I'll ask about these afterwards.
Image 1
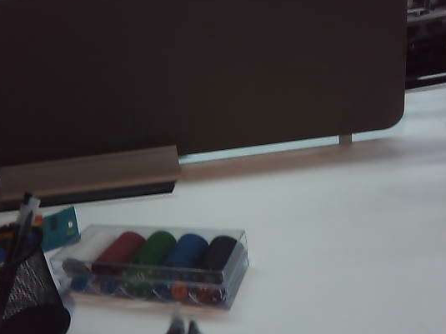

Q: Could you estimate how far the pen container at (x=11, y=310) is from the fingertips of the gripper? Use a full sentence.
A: From the fingertips, the distance to the pen container at (x=11, y=310) comes to 29.2 centimeters.
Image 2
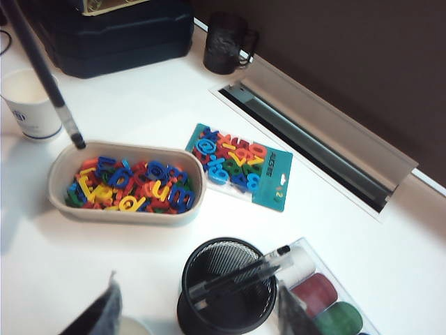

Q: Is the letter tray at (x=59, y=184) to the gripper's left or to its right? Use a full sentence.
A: For alignment with the letter tray at (x=59, y=184), the direction of travel is left.
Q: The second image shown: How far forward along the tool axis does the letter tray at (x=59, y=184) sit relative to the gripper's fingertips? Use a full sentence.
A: Depth-wise, along the approach, the letter tray at (x=59, y=184) lies in front of the fingers by 25.9 centimeters.
